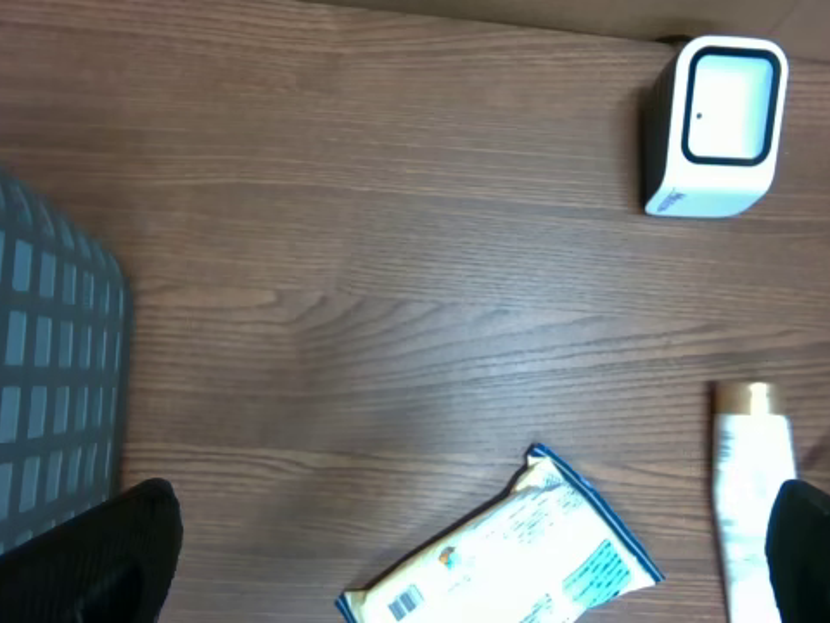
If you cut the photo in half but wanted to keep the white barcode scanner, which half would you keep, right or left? right
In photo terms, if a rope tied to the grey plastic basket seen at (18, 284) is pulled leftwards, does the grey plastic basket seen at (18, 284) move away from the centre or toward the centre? away from the centre
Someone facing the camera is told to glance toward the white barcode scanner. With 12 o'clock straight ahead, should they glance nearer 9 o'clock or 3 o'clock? 9 o'clock
